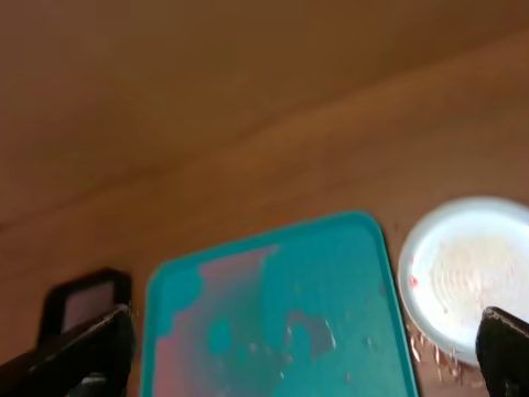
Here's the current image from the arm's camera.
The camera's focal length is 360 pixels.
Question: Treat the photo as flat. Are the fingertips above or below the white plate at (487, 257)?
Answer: below

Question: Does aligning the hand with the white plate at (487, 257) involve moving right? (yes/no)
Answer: yes

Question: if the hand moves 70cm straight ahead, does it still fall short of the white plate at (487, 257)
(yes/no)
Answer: no

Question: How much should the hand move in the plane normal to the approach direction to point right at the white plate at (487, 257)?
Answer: 21.5cm right, then 16.9cm down

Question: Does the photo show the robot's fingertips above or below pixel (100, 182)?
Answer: below

